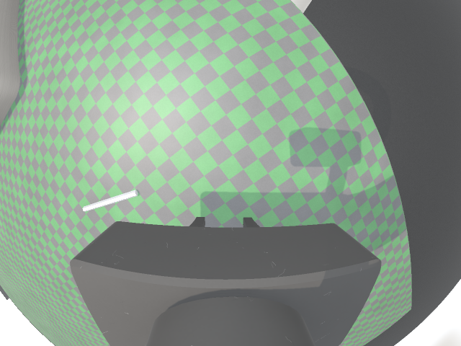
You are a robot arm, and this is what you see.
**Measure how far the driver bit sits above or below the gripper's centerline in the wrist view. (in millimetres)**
up by 14

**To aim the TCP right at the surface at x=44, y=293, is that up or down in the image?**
down

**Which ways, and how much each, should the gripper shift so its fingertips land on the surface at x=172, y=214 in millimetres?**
left by 40, up by 3, forward by 5

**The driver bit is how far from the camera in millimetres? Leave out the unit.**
138

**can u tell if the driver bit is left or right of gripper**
left

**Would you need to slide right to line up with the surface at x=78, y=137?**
no

